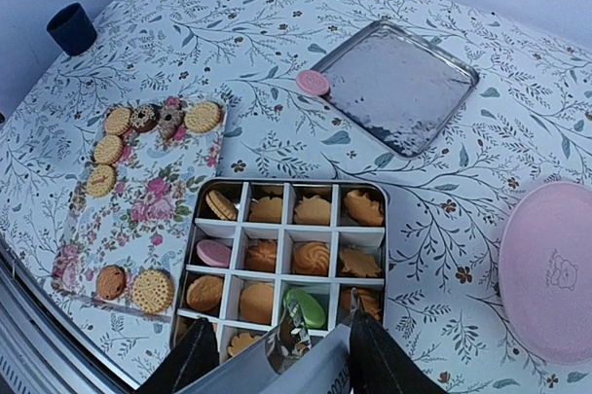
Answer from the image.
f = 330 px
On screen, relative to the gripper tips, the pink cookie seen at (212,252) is higher.
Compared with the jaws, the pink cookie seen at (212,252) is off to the left.
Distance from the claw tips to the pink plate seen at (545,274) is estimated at 329 millimetres.
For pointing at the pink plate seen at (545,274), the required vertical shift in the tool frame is down.
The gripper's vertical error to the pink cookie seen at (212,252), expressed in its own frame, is 119 millimetres down.
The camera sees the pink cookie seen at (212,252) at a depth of 298 millimetres.
